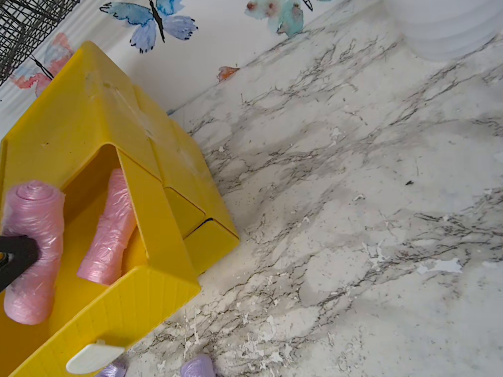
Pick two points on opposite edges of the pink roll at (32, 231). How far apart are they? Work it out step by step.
True size ≈ 10.6 cm
Endpoints: (26, 323), (36, 181)
Size in pixels = √((36 − 26)² + (323 − 181)²) = 142 px
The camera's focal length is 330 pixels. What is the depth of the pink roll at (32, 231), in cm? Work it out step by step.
Distance from the camera = focal length × true size ÷ size in pixels = 330 × 10.6 ÷ 142 = 24.6 cm
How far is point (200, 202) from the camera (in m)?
0.376
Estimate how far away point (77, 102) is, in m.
0.350
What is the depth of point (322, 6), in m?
0.510
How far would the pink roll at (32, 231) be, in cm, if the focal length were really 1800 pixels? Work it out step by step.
Distance from the camera = focal length × true size ÷ size in pixels = 1800 × 10.6 ÷ 142 = 134.4 cm
